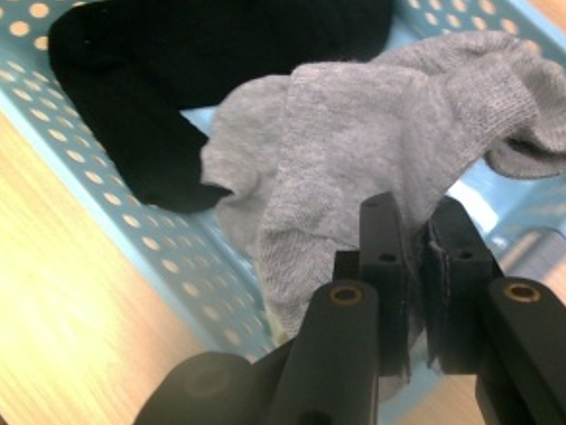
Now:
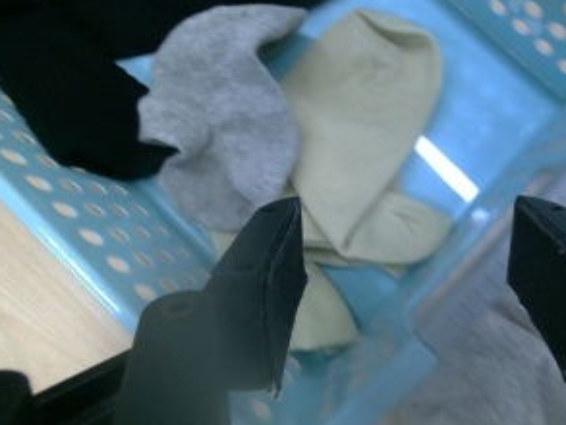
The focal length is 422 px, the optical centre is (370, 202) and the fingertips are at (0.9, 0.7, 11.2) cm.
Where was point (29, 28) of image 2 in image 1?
[115, 83]
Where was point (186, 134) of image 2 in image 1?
[240, 179]
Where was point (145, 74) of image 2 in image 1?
[206, 125]
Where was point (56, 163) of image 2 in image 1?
[139, 202]
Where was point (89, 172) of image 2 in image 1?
[160, 208]
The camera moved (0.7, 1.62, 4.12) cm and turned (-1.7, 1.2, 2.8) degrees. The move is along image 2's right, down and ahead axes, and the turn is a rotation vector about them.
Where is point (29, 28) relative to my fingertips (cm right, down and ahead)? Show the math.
In image 1: (115, 83)
Lens distortion: small
Corrected for the turn = (115, 83) rotated by (1.7, -1.2, -2.8) degrees = (95, 81)
Shift in x = 95 - 29 = 66 px
Pixels from centre = 95 - 370 = -275 px
Depth = (focal length * move right - pixels from centre * move ahead) / shift = (422 * 0.7 - (-275) * 4.12) / 66 = (295.4 - (-1133)) / 66 = 1428.4 / 66 = 21.6 cm
Right of the camera ≈ -17.6 cm
Down from the camera ≈ -9.0 cm
Offset = (right, down, depth) - fingertips = (-17.6, -9.0, 21.6) - (0.9, 0.7, 11.2) = (-18.5, -9.7, 10.4) cm
Is that point where the fingertips would close? no
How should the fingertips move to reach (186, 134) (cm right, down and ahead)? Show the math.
In image 1: (240, 179)
Lens distortion: small
Corrected for the turn = (240, 179) rotated by (1.7, -1.2, -2.8) degrees = (229, 173)
Shift in x = 229 - 186 = 43 px
Pixels from centre = 229 - 370 = -141 px
Depth = (focal length * move right - pixels from centre * move ahead) / shift = (422 * 0.7 - (-141) * 4.12) / 43 = (295.4 - (-580.92)) / 43 = 876.32 / 43 = 20.4 cm
Right of the camera = (x - centre x) * depth / focal length = (186 - 370) * 20.4 / 422 = -8.9 cm
Down from the camera = (y - centre y) * depth / focal length = (134 - 202) * 20.4 / 422 = -3.3 cm
Offset = (right, down, depth) - fingertips = (-8.9, -3.3, 20.4) - (0.9, 0.7, 11.2) = (-9.8, -4.0, 9.2) cm
Is that point where the fingertips would close? no
